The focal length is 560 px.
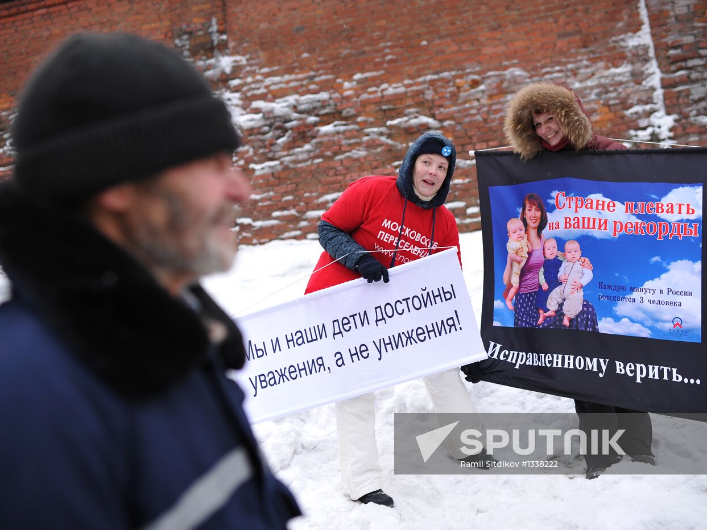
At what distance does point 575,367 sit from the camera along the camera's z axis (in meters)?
3.52

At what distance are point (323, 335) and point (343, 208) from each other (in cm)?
81

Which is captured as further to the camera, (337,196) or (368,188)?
(337,196)

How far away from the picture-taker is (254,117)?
7268 millimetres

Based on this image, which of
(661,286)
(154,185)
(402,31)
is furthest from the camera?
(402,31)

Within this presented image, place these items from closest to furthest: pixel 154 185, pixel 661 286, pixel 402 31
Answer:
pixel 154 185 < pixel 661 286 < pixel 402 31

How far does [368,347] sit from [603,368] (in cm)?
146

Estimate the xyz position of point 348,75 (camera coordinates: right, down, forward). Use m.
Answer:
(-0.06, -2.36, 7.02)

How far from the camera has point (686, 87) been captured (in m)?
6.30

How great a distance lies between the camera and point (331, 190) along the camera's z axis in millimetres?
7117

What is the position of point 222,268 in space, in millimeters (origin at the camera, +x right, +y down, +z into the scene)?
(-240, 7, 1038)

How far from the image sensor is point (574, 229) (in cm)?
355

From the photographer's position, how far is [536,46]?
6.61m

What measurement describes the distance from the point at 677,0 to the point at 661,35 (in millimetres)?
426

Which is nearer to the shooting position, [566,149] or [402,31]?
[566,149]

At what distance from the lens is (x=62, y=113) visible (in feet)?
2.86

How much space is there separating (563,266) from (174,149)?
123 inches

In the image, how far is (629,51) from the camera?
21.0 ft

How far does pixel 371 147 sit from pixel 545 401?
389cm

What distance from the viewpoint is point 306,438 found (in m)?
4.29

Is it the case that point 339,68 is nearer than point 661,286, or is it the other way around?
point 661,286

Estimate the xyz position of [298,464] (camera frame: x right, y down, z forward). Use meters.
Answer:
(-0.39, 1.43, 4.04)

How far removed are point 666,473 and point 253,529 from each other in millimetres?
3245
